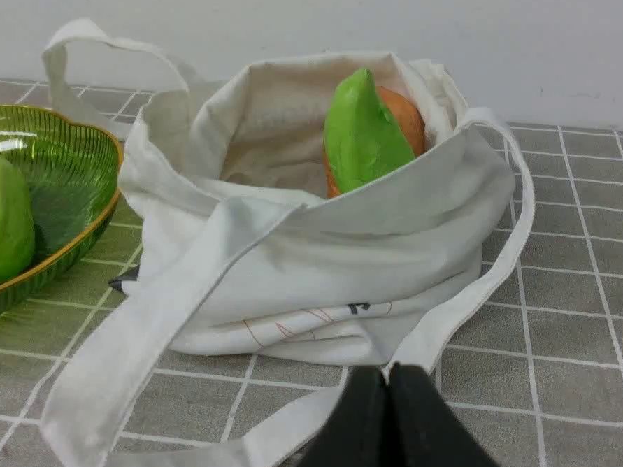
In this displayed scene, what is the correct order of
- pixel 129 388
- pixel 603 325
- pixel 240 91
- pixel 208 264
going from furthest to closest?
pixel 240 91
pixel 603 325
pixel 208 264
pixel 129 388

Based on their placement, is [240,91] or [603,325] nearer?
[603,325]

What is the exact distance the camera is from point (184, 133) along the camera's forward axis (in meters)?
0.38

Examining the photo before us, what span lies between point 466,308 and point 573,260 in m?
0.13

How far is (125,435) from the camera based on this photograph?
29.3cm

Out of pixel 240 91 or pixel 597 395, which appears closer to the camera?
pixel 597 395

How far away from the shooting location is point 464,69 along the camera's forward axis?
54.5 centimetres

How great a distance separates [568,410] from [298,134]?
24.5 cm

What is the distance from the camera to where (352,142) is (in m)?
0.31

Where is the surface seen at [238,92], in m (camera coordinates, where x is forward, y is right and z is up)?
(0.394, -0.044, 0.086)

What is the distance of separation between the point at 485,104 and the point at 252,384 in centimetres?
36.0

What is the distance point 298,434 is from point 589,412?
5.51 inches

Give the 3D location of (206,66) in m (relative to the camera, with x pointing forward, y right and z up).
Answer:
(0.595, -0.095, 0.153)

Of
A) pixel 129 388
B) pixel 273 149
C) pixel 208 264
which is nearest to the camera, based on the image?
pixel 129 388

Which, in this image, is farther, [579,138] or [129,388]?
[579,138]

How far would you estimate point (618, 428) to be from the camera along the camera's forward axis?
0.29 m

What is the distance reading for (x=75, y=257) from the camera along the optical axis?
0.36 meters

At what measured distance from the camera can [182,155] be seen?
0.38 meters

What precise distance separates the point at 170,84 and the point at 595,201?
15.47 inches

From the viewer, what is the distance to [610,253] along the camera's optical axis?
0.40 m

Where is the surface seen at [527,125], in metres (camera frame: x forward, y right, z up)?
(0.556, 0.193, 0.097)

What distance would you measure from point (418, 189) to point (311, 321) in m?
0.08

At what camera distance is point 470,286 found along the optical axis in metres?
0.31
